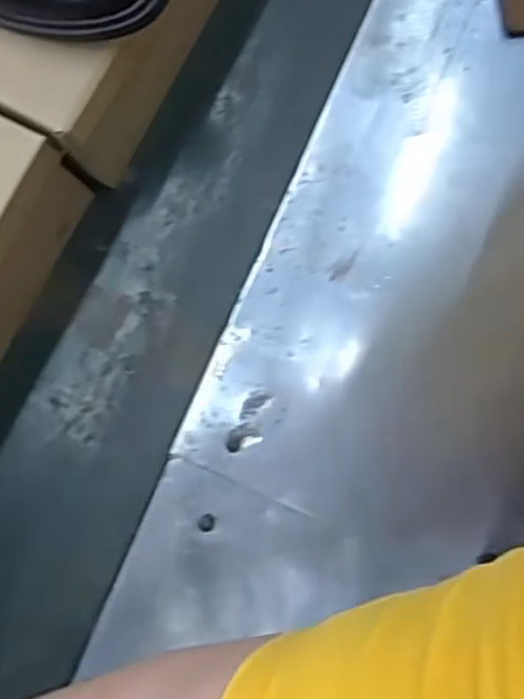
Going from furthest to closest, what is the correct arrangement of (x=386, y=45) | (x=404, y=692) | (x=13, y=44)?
(x=386, y=45)
(x=13, y=44)
(x=404, y=692)

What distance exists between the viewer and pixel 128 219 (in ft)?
1.598

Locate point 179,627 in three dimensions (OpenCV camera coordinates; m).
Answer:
(-0.047, 0.154, 0.462)

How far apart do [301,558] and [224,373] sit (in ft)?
0.392

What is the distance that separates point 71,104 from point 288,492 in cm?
26.9

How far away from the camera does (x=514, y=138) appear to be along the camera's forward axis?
0.468 m

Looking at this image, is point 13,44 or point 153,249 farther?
point 153,249

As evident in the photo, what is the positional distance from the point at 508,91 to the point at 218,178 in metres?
0.211

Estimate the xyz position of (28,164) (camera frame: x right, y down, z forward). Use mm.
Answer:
(-120, -97, 357)

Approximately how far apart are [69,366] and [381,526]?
0.745ft

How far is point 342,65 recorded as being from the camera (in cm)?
46.7

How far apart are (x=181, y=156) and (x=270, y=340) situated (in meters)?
0.143

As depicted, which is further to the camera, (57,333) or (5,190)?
(57,333)

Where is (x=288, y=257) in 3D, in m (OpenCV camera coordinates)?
(0.018, -0.063, 0.464)

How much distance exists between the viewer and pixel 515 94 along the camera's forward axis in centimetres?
46.2

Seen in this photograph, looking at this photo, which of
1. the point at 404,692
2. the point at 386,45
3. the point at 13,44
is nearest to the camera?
the point at 404,692

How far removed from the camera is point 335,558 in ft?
1.544

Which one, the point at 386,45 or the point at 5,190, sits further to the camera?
the point at 386,45

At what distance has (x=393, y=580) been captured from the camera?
47.3cm

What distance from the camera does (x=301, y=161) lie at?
1.530 ft

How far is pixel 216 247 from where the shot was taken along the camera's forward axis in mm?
488

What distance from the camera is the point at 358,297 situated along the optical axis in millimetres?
470

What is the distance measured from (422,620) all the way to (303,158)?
1.084 feet
